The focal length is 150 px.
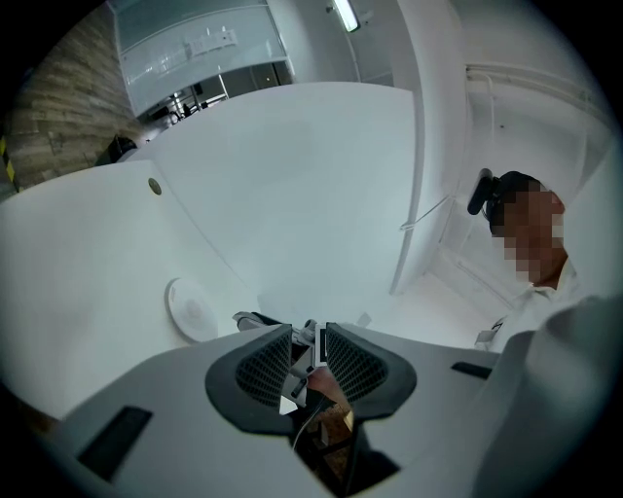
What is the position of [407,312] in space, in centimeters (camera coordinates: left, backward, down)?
(-147.1, -192.2, 98.3)

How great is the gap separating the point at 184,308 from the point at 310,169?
2.200 feet

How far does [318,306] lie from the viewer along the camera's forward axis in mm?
1263

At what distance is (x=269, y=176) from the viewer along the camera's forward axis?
552 millimetres

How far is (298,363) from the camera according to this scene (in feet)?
0.622

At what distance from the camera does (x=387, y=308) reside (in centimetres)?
201.2

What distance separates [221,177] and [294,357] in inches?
23.73

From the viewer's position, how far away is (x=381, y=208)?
95.7cm

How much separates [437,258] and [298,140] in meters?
2.681

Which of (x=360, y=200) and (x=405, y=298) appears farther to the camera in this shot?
(x=405, y=298)

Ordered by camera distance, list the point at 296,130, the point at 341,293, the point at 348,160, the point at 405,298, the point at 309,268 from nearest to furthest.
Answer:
the point at 296,130, the point at 348,160, the point at 309,268, the point at 341,293, the point at 405,298

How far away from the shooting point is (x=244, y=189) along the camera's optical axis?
533 millimetres

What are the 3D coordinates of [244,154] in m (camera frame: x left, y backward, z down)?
(0.249, -0.466, -0.355)

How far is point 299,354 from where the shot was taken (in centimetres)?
20.4

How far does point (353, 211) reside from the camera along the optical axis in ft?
2.814

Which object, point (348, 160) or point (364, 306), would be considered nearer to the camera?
point (348, 160)

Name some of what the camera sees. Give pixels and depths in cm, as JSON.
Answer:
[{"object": "plate", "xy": [190, 309], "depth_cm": 27.9}]

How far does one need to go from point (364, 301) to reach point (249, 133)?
1883mm
